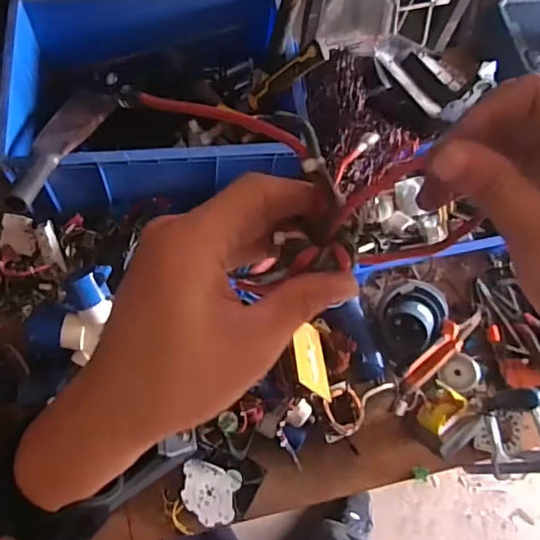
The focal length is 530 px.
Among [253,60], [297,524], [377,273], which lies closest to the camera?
[377,273]

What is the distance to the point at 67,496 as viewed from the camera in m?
0.221

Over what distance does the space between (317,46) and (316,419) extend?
1.865ft

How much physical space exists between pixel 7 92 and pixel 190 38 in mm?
370

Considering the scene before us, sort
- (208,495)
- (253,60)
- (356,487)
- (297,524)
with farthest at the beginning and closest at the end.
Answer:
1. (297,524)
2. (253,60)
3. (356,487)
4. (208,495)

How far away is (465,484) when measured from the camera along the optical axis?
156.3 cm

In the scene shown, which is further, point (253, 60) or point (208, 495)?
point (253, 60)

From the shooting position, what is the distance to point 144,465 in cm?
26.3

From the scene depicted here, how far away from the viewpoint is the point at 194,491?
735 millimetres

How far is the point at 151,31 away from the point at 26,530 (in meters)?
0.972

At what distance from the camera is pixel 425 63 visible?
102.3 centimetres

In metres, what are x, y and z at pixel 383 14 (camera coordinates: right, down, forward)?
(0.319, -0.721, 1.491)

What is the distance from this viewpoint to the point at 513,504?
1.556 metres

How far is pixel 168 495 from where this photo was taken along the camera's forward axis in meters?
0.791

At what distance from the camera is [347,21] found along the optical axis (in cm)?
149.7

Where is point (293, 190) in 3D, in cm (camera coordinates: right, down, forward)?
(1.0, -3.4, 22.3)

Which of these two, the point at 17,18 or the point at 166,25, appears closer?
the point at 17,18

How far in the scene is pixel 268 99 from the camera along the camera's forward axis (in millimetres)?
875

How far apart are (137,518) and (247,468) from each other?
0.564ft

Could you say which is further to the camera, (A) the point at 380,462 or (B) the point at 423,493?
(B) the point at 423,493

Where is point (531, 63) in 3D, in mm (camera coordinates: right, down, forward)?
(508, -404, 1054)

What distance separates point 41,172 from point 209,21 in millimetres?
478

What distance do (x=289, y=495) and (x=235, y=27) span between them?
84.1cm
